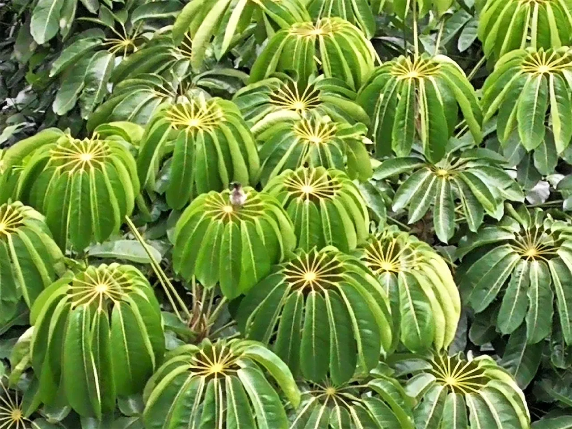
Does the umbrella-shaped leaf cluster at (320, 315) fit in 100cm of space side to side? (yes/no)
yes
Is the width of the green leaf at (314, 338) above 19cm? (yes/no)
no
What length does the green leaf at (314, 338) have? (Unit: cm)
31.1
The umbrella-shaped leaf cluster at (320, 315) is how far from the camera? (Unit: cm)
382.0
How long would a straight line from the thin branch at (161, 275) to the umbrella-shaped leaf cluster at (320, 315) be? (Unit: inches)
33.2
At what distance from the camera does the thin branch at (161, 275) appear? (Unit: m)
4.375
